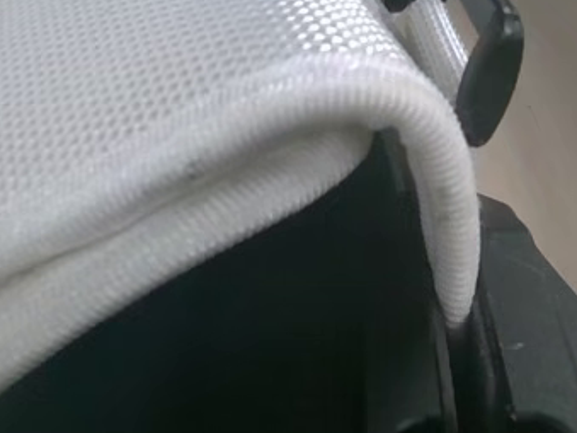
i need the depth for the surface at (429, 9)
Options: 50 mm | 97 mm
97 mm
Not the pixel distance, the real one: how far is the surface at (38, 72) from the surface at (375, 287)?
Options: 40 mm | 64 mm
40 mm
What distance separates the surface at (38, 72) from the camera?
Options: 69 mm | 32 mm | 149 mm | 325 mm
69 mm
what is distance between the surface at (533, 282) and the surface at (365, 31)
31 mm
